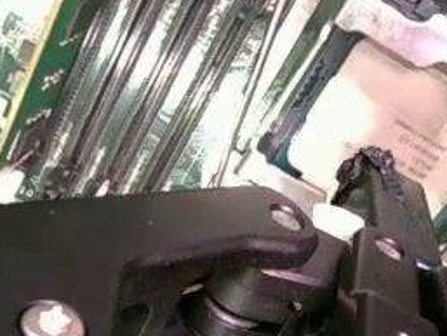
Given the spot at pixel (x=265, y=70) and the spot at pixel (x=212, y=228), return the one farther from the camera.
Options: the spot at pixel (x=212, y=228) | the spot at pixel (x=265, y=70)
the spot at pixel (x=265, y=70)
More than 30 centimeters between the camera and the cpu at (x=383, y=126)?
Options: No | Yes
No
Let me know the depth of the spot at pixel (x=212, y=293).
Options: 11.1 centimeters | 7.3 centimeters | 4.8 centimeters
11.1 centimeters
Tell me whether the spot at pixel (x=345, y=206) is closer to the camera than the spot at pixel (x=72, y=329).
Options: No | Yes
No
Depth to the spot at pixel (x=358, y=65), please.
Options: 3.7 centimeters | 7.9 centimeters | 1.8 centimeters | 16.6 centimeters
16.6 centimeters
